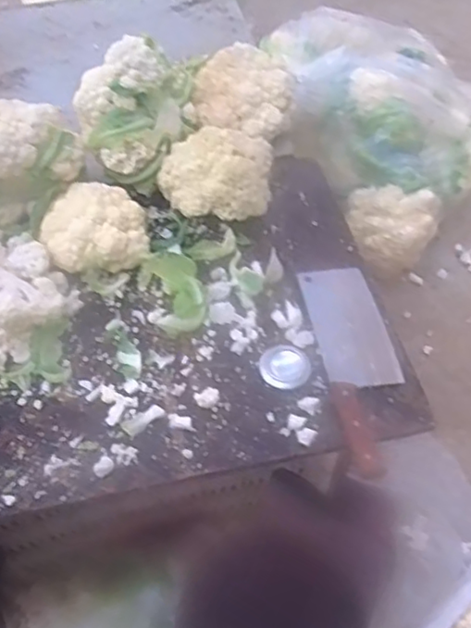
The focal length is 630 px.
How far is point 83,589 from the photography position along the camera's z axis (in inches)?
33.80

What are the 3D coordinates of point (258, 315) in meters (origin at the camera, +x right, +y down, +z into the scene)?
(0.030, 0.002, 0.833)

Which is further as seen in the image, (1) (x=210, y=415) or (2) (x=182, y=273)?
(2) (x=182, y=273)

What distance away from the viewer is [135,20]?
1.32 meters

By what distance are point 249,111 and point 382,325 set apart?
1.301 ft

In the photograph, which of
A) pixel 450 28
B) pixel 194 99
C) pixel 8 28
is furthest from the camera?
pixel 450 28

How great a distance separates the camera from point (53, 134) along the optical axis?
32.98 inches

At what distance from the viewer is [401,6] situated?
2109 mm

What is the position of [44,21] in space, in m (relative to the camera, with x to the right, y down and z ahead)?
(-0.399, -0.610, 1.332)

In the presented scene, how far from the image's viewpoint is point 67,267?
838mm

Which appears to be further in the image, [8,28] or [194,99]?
[8,28]

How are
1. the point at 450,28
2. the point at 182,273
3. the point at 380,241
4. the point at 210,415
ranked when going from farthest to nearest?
1. the point at 450,28
2. the point at 380,241
3. the point at 182,273
4. the point at 210,415

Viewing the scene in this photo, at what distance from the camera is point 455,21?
204.2 cm

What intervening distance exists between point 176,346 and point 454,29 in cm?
172.0

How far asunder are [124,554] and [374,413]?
41.2 cm

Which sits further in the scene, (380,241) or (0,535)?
(380,241)

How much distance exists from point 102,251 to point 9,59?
62.6 cm

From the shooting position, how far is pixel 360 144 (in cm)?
113.4

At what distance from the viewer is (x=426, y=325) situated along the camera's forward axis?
120.2cm

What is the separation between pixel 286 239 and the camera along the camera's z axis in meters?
0.93

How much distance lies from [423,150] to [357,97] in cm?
15.2

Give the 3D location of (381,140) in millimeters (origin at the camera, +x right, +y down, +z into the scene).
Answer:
(256, -303, 1130)

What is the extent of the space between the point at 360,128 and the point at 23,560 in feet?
2.89
